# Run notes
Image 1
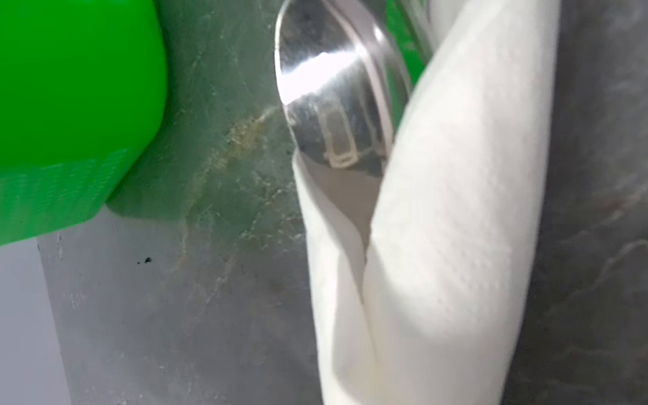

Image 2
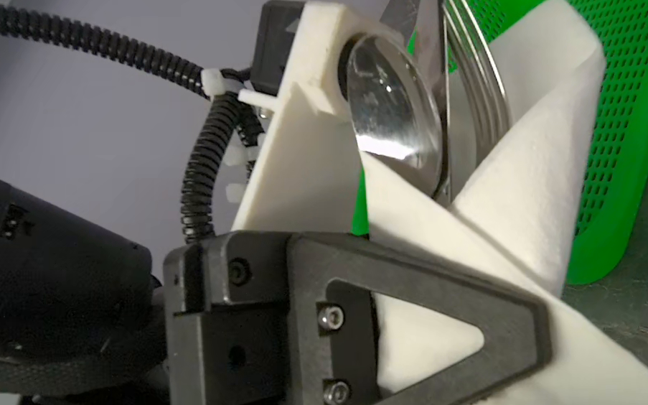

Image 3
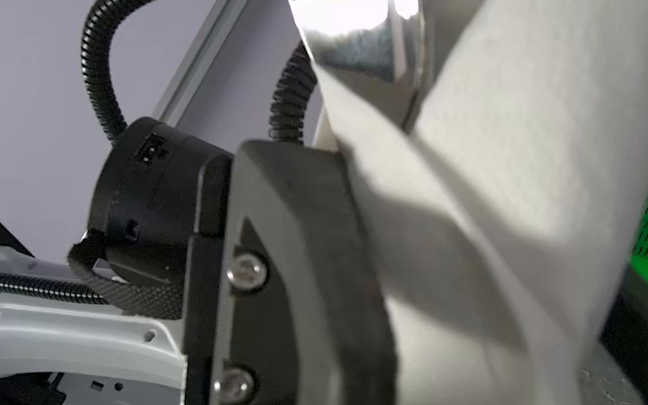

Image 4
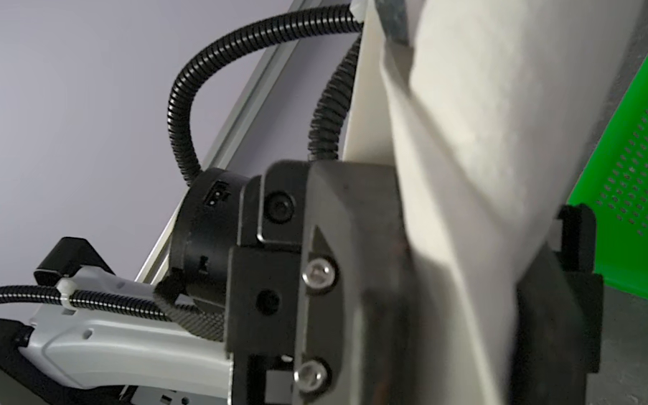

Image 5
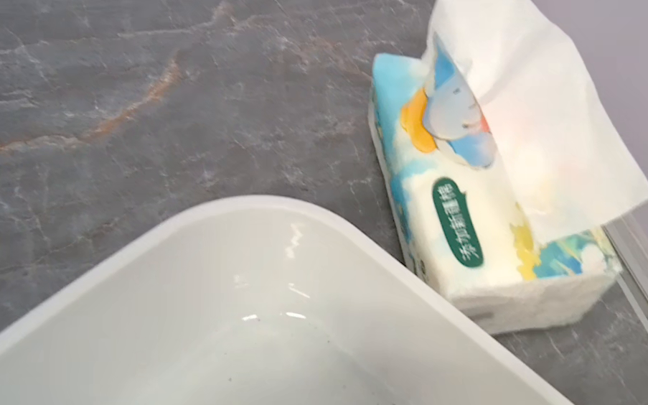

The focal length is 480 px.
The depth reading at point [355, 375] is 8.3 inches.
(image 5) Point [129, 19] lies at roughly 14.2 inches from the camera.
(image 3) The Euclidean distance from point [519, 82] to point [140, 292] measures 7.2 inches.
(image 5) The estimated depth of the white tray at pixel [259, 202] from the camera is 7.5 inches.
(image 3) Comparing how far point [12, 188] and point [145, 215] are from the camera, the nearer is point [145, 215].
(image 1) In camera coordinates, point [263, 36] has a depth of 6.4 inches.
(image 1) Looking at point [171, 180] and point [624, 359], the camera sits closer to point [624, 359].
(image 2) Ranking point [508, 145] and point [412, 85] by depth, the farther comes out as point [412, 85].
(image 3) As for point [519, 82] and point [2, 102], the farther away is point [2, 102].
